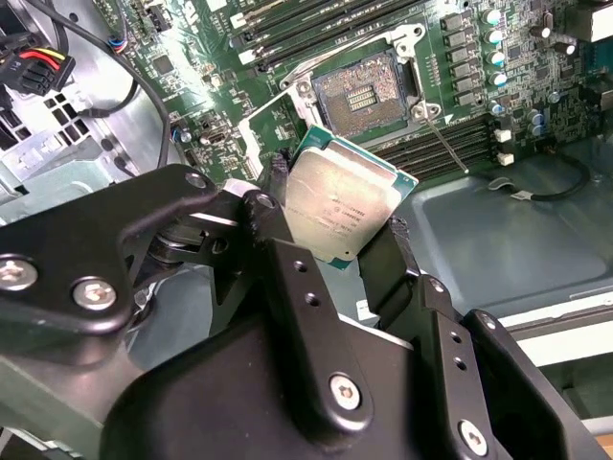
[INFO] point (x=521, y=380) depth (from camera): 9.4 cm.
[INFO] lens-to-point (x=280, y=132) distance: 29.0 cm.
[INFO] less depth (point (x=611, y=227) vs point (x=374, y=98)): Point (x=611, y=227).
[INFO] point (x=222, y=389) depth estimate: 6.0 cm.
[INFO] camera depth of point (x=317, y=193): 14.3 cm.
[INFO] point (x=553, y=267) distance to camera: 21.4 cm.
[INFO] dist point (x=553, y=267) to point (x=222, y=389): 21.8 cm.
